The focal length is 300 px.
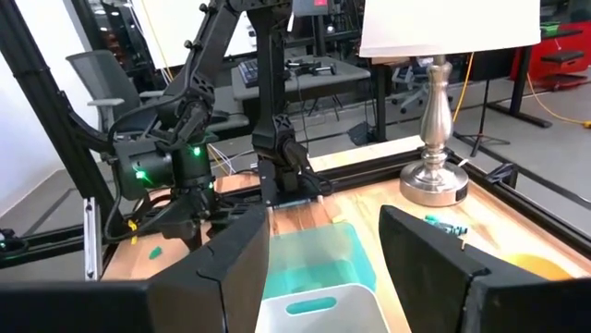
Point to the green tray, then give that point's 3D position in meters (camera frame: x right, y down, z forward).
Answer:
(318,264), at (0.027, 0.154, 0.472)

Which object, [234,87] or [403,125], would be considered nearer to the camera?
[234,87]

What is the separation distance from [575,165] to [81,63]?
3.796m

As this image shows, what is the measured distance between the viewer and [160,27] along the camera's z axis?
277.5cm

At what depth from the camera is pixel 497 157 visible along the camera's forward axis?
2.297 m

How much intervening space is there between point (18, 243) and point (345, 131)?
2.792 m

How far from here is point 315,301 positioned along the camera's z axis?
0.338 metres

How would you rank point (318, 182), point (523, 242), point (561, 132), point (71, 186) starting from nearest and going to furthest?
1. point (523, 242)
2. point (318, 182)
3. point (561, 132)
4. point (71, 186)

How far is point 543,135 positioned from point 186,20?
3.341m

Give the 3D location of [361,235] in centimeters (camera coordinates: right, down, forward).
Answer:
(10.4, 12.0, 51.8)

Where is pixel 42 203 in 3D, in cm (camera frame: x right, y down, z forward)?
(-238.6, 33.8, 272.1)

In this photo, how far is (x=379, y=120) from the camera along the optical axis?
9.404ft

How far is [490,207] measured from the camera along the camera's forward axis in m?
0.531

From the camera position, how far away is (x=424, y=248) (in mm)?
75

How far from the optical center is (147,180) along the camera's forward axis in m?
0.403

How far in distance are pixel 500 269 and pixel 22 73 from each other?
620 millimetres

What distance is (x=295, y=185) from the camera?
633 mm

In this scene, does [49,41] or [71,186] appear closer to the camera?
[49,41]
